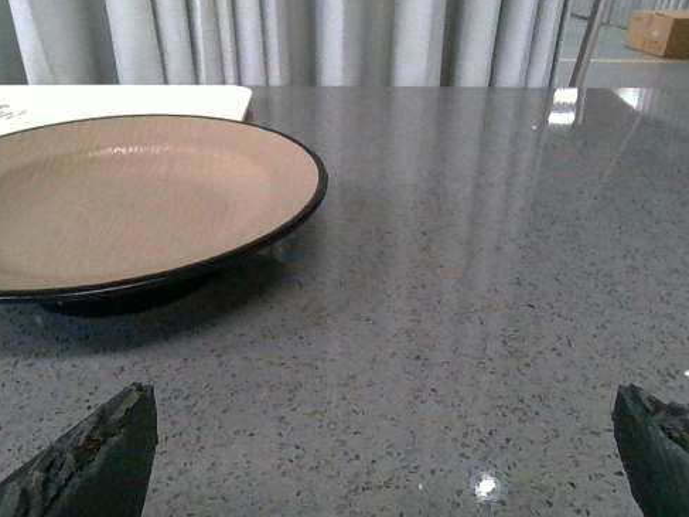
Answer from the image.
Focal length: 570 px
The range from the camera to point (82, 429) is 0.082 metres.
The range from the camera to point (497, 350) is 0.252 metres.
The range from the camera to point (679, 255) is 0.334 metres.
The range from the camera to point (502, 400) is 0.223 metres.
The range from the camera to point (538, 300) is 0.288 metres.
